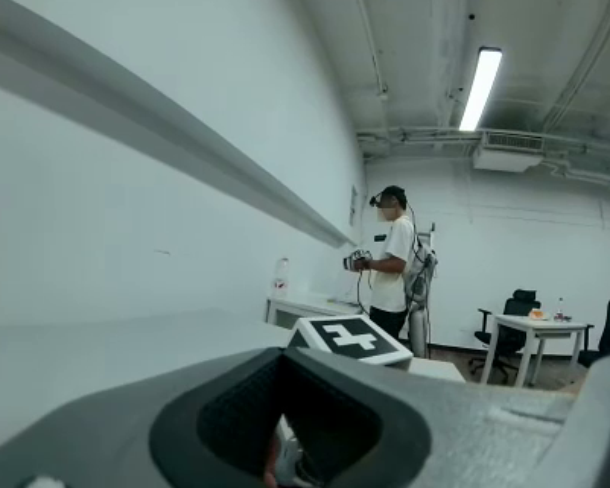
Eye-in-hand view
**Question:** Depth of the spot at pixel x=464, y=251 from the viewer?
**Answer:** roughly 3.065 meters

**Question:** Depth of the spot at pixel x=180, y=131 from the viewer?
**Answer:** roughly 0.762 meters

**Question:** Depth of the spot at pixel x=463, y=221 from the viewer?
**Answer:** roughly 3.121 meters

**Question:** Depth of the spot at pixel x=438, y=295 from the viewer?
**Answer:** roughly 3.119 meters

